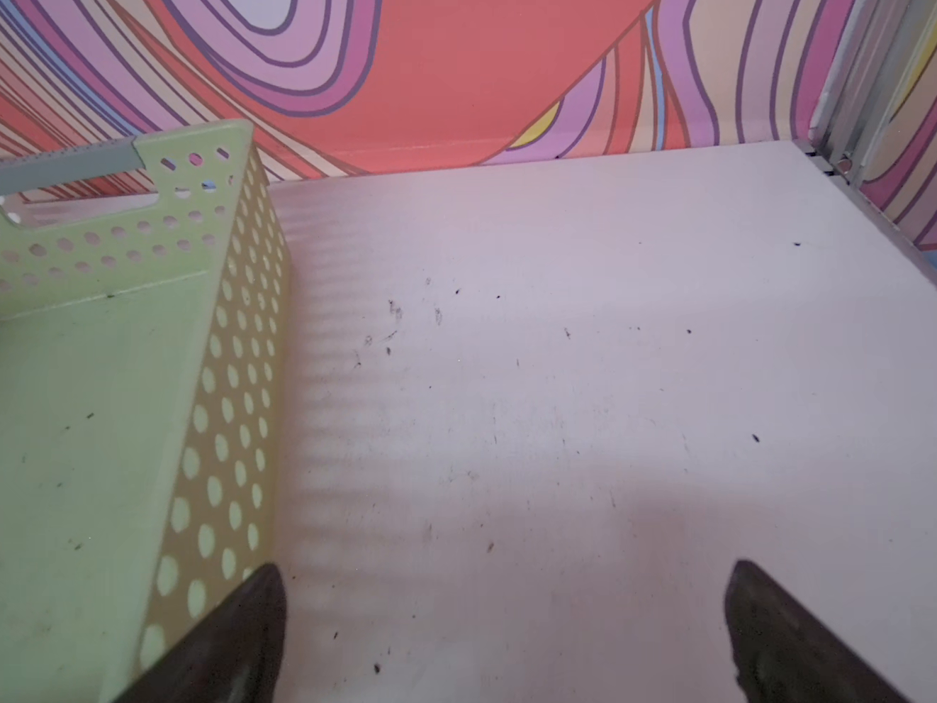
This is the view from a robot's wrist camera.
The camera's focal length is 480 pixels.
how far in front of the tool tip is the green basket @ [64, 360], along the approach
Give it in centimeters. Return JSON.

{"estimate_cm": 16.8}

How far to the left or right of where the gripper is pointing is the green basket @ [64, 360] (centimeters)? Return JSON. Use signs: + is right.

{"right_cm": -23.9}

